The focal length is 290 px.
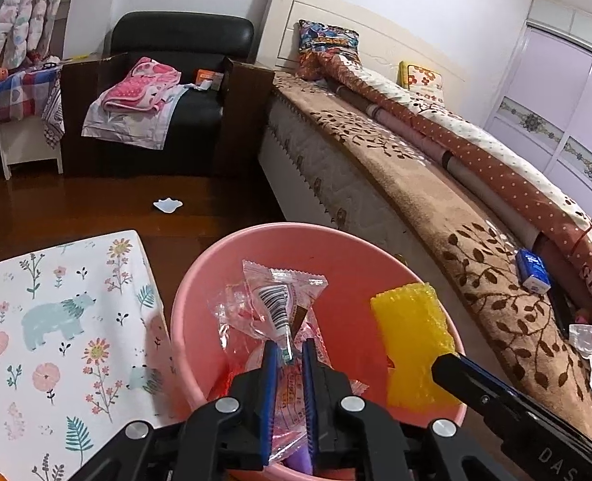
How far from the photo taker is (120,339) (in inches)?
6.42

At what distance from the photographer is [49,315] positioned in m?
0.16

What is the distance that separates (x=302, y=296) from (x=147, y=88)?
1.18m

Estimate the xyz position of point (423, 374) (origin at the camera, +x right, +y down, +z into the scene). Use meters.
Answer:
(0.074, 0.075, 0.145)

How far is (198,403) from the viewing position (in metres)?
0.12

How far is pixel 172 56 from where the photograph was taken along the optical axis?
48.63 inches

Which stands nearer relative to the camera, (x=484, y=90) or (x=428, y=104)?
(x=428, y=104)

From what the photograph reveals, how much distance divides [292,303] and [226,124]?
118.6 centimetres

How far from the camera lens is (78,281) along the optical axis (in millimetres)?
186

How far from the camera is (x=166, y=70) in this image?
44.26 inches

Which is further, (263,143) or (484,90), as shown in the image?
(484,90)

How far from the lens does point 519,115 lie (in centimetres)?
207.7

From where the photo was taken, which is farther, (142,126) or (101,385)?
(142,126)

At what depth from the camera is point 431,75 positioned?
1748 millimetres

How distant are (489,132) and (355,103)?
2.29 metres

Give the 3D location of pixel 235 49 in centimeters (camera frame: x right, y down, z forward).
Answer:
(-32.8, -108.8, 138.2)

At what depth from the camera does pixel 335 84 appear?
1274 millimetres

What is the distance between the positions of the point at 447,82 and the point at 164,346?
2.63 metres

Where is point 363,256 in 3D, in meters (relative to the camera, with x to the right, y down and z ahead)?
(0.065, 0.015, 0.279)

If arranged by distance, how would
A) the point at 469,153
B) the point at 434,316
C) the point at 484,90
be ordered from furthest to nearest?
the point at 484,90
the point at 469,153
the point at 434,316

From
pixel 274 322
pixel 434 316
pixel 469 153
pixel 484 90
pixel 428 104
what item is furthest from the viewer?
pixel 484 90

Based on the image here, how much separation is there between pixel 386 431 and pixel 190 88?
57.14 inches

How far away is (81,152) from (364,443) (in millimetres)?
1415
